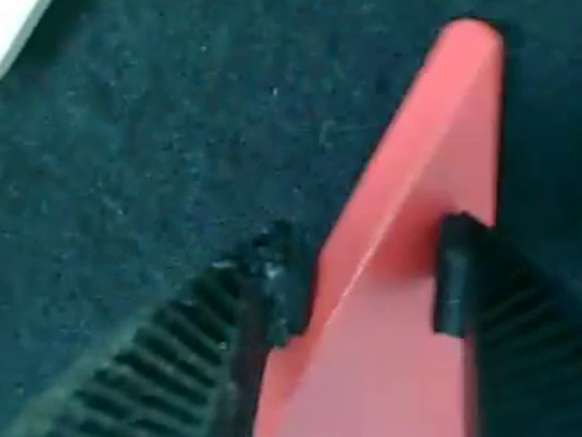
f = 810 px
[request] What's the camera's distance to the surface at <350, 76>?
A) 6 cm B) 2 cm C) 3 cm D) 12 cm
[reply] D
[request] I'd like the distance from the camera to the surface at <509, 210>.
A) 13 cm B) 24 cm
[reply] A
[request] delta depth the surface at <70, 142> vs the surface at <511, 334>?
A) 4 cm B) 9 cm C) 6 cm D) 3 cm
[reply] D
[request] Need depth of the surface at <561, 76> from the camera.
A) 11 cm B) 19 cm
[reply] A
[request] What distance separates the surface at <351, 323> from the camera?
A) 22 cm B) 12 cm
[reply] B
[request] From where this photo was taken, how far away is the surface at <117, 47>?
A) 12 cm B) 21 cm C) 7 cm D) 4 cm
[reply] A
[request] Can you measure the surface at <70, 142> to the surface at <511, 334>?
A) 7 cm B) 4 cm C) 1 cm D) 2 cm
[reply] A
